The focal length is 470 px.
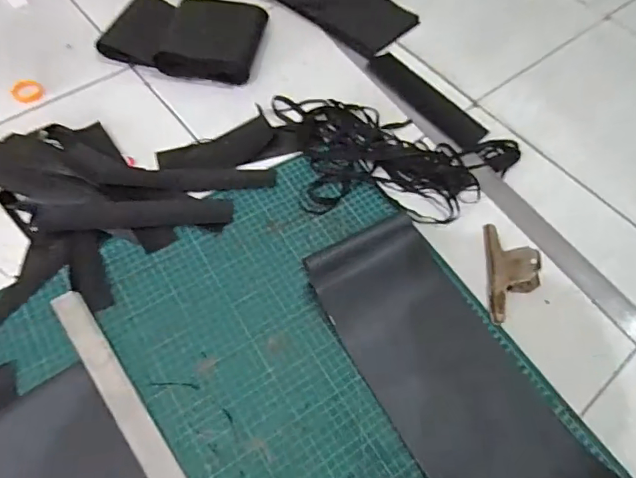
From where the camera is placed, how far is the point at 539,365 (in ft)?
1.814

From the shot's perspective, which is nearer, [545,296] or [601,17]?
[545,296]

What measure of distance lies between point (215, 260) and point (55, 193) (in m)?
0.238

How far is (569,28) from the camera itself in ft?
2.914

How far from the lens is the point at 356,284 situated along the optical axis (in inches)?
22.72

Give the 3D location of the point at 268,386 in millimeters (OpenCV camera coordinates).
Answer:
(-54, 163, 525)

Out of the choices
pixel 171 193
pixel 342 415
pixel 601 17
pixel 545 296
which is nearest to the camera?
pixel 342 415

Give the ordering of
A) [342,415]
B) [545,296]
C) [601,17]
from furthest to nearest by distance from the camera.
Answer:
[601,17]
[545,296]
[342,415]

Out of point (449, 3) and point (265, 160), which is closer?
point (265, 160)

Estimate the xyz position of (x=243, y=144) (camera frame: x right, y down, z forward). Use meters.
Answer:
(-0.108, -0.139, 0.697)

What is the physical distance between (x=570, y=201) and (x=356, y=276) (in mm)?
333

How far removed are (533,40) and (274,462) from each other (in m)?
0.881

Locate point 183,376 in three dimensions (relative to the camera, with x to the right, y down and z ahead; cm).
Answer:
(-14.7, 15.1, 52.7)

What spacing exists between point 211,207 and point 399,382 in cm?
32.8

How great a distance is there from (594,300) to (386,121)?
0.390 metres

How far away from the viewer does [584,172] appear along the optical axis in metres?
0.824

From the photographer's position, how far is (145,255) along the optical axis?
60.3 centimetres

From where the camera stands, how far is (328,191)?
654mm

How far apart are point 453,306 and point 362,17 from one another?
57.1 cm

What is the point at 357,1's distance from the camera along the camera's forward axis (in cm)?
87.3

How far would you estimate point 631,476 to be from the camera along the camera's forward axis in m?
0.477

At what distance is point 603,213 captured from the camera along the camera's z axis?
638mm

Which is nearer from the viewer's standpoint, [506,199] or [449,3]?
[506,199]
